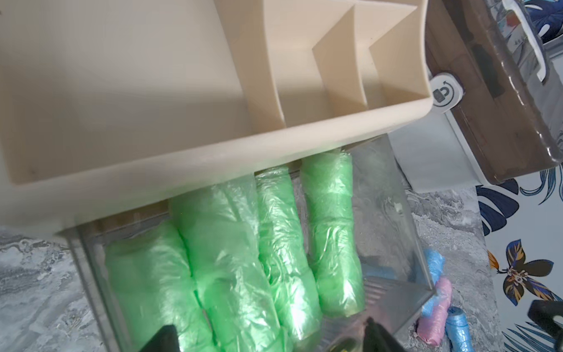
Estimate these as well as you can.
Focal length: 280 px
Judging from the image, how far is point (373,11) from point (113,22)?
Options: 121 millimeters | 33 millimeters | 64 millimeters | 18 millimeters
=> 121 millimeters
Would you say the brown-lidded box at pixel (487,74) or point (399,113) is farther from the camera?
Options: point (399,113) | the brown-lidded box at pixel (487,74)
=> the brown-lidded box at pixel (487,74)
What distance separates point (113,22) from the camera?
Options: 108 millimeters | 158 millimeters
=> 108 millimeters
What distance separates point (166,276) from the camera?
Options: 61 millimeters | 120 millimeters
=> 120 millimeters
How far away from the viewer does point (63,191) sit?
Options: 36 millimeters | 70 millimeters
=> 70 millimeters
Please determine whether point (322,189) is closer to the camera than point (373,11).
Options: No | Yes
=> No
